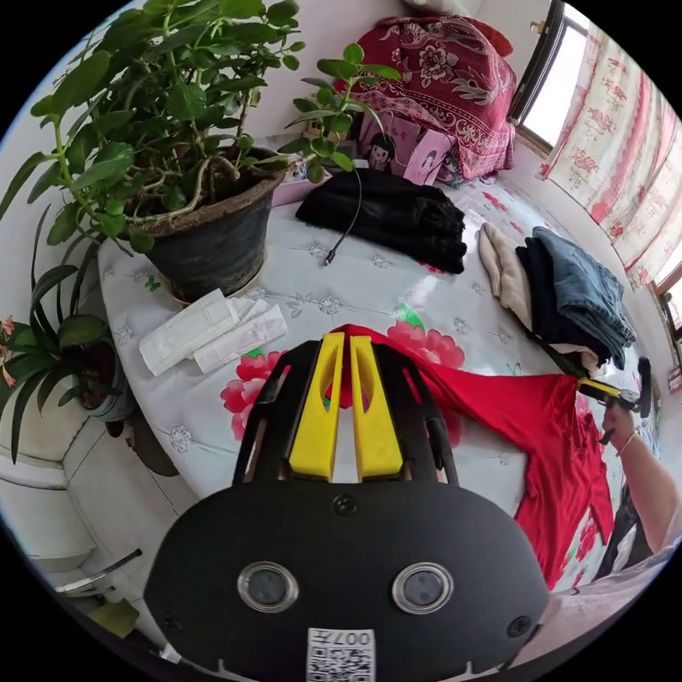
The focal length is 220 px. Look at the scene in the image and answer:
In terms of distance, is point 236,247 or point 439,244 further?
point 439,244

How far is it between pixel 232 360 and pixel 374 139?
2.479ft

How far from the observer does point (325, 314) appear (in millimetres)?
368

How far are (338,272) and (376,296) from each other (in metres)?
0.088

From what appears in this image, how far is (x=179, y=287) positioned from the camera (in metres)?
0.284

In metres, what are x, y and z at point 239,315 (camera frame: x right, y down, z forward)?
(-0.155, -0.038, 0.317)

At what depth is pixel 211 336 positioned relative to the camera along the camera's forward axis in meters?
0.275

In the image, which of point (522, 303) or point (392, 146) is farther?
point (392, 146)

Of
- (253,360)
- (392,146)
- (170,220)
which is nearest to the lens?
(170,220)

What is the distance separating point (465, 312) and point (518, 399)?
213 millimetres

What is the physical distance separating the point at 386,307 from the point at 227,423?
32.1cm

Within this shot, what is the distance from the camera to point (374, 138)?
51.5cm

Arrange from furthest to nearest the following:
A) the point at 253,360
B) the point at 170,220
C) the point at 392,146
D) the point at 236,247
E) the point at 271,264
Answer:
the point at 392,146
the point at 271,264
the point at 253,360
the point at 236,247
the point at 170,220

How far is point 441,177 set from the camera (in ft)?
2.316

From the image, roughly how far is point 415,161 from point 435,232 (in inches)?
12.14

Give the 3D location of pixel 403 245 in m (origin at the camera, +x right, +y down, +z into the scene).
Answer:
(0.138, -0.213, 0.450)

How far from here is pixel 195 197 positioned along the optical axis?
16.4 centimetres

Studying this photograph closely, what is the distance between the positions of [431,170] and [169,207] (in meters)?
0.789

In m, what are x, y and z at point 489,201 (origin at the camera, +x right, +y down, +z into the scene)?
(0.709, -0.666, 0.772)

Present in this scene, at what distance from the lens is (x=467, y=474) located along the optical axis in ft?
0.930

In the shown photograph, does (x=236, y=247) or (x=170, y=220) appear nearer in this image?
(x=170, y=220)

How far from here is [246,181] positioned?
0.215 meters

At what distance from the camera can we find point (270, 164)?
0.195 metres
